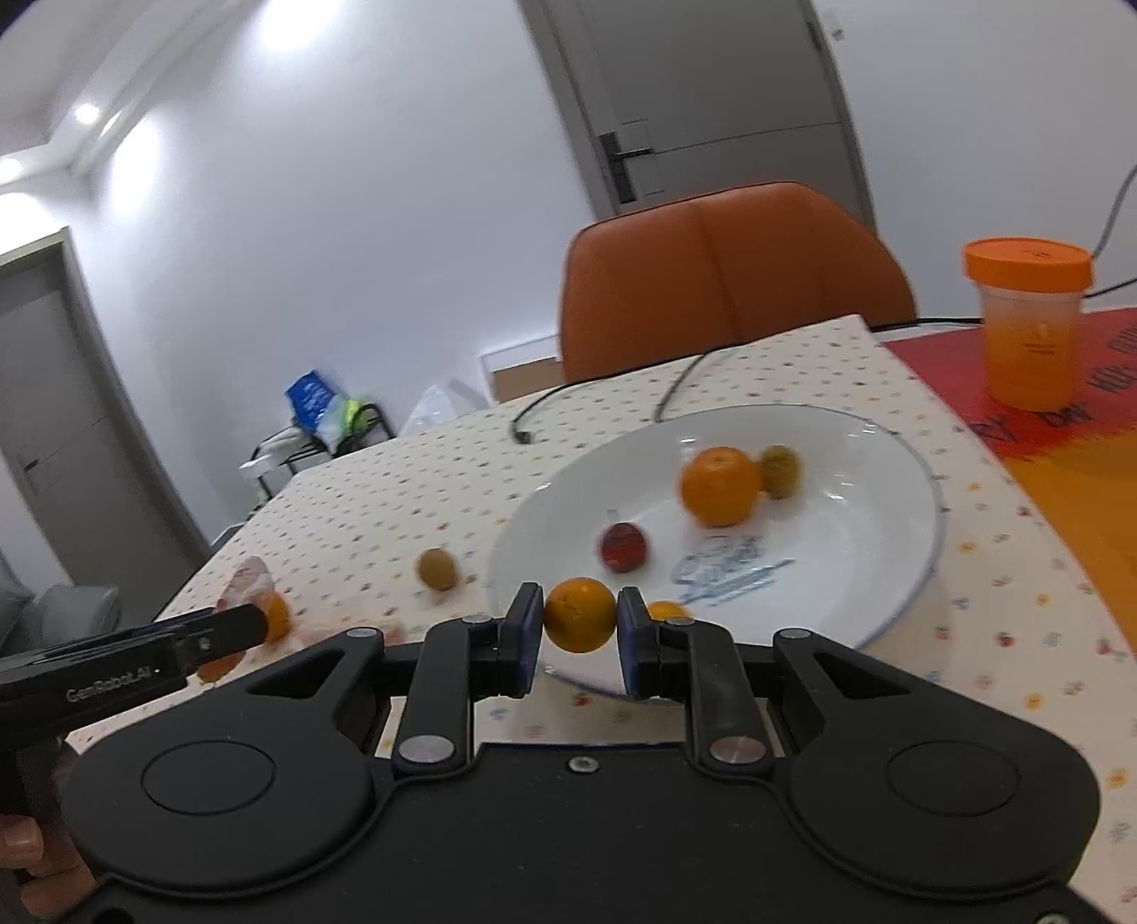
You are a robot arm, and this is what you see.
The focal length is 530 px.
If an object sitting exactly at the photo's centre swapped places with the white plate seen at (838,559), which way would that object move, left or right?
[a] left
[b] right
b
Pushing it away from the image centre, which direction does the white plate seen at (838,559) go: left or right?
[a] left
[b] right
b
